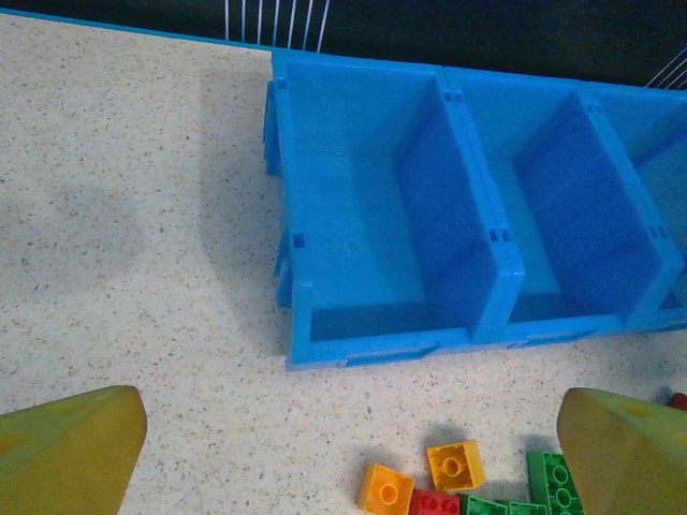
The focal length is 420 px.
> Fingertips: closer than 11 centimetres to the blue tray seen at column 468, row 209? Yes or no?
No
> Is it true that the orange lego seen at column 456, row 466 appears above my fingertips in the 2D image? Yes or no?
No.
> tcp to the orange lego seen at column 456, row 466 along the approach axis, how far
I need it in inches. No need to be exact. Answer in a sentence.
In the gripper's forward direction, the gap from the tips to the orange lego seen at column 456, row 466 measures 6 inches.
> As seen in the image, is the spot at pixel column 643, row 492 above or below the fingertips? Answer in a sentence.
In the image, the spot at pixel column 643, row 492 is below the fingertips.
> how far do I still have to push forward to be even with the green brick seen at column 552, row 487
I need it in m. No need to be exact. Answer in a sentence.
Moving straight along its axis, the tool tip reaches the level of the green brick seen at column 552, row 487 after 0.14 metres.
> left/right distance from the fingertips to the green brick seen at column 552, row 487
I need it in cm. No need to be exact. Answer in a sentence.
Compared with the fingertips, the green brick seen at column 552, row 487 sits off to the side by 16 centimetres right.
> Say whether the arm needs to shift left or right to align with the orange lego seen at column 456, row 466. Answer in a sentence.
Aligning the TCP with the orange lego seen at column 456, row 466 requires a shift to the right.
